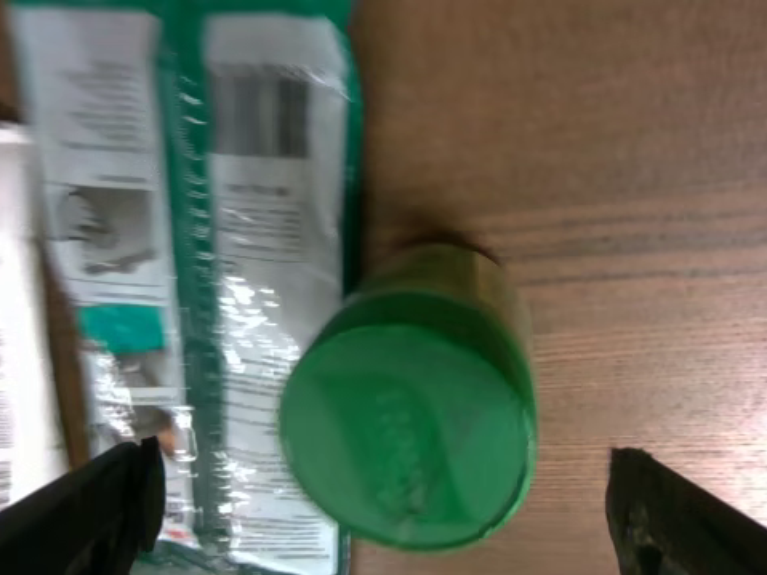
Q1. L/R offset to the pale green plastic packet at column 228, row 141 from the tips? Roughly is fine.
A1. 52 millimetres left

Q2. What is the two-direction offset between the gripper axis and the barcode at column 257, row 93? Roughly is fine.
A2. 40 millimetres left / 57 millimetres up

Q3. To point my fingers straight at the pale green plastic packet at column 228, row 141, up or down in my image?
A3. up

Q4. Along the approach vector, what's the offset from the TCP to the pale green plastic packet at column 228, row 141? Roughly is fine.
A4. about 116 millimetres

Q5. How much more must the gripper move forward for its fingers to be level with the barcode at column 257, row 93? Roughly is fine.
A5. about 117 millimetres

